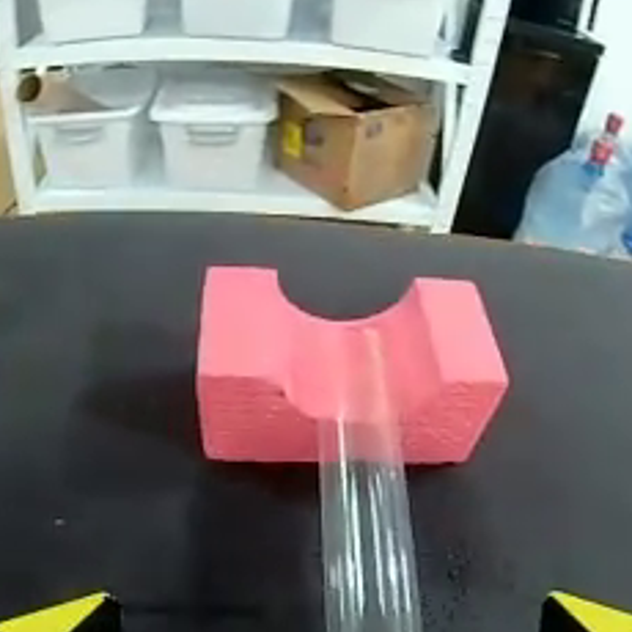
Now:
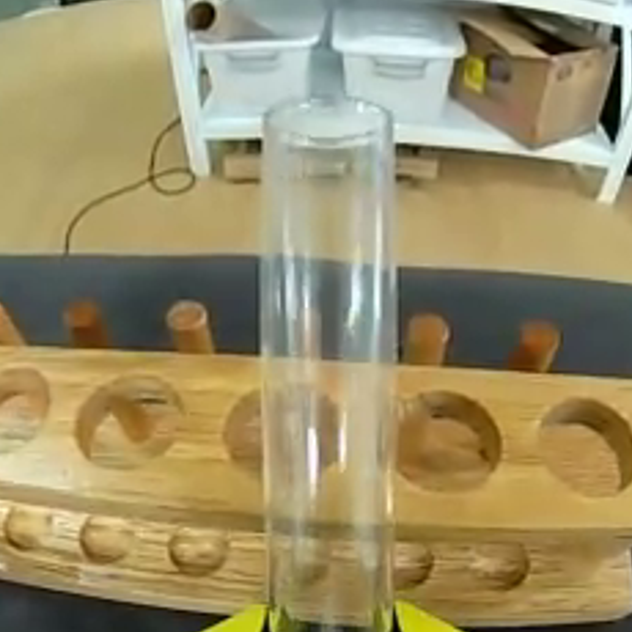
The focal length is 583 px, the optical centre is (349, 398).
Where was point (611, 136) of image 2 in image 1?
[435, 193]
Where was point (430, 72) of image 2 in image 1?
[242, 138]
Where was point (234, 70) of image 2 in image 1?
[62, 142]
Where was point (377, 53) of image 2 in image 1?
[191, 121]
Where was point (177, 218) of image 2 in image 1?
hidden
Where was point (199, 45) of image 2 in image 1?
[32, 118]
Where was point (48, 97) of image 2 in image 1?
out of view
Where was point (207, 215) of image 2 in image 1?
hidden
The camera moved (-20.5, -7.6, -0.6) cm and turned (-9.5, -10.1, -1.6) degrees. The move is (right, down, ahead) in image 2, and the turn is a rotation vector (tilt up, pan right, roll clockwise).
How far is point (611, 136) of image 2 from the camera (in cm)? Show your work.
In image 1: (435, 193)
Lens distortion: too large to triangulate
Estimated depth: about 140.6 cm
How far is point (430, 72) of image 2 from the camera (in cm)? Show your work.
In image 1: (242, 138)
Lens distortion: too large to triangulate
Estimated depth: about 118.8 cm
